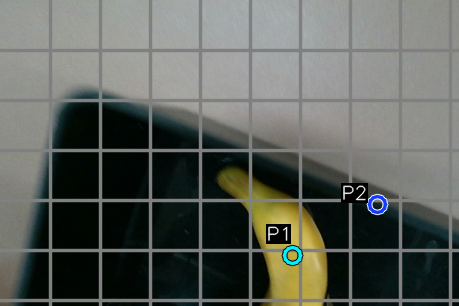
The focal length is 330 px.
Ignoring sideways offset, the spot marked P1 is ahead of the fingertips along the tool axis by 0.03 meters.
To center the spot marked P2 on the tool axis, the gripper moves 0.06 meters right and 0.05 meters up.
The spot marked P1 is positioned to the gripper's right.
